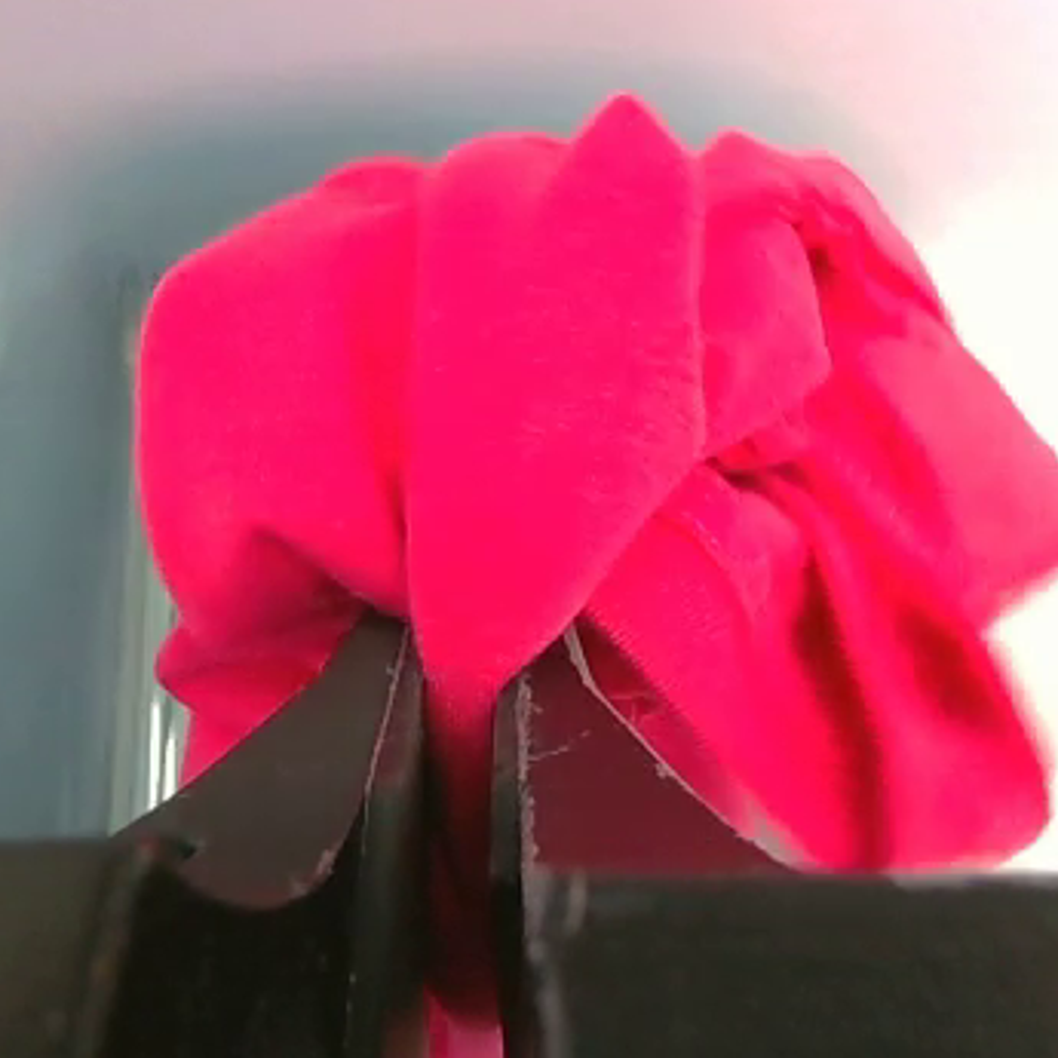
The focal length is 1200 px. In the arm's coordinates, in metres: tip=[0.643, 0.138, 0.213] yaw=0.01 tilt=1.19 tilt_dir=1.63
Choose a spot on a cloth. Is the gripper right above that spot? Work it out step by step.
Cloth: at (621, 381)
Spot straight below the gripper: (475, 602)
Offset right in the picture ≈ 0.020 m
Offset up in the picture ≈ 0.015 m
Picture right, in the arm's axes = (cos(yaw), sin(yaw)) = (cos(0.01), sin(0.01)) = (1.000, 0.010)
Picture up, in the arm's axes = (-sin(yaw), cos(yaw)) = (-0.010, 1.000)
Move = offset right × picture right + offset up × picture up = 0.020 × (1.000, 0.010) + 0.015 × (-0.010, 1.000) = (0.020, 0.015) m
New position = tip + move = (0.643, 0.138) + (0.020, 0.015) = (0.663, 0.153) m
Length of the move = √(0.020² + 0.015²) = 0.025 m
Lined up (within 0.02 m)? 0.025 ≥ 0.02, so no
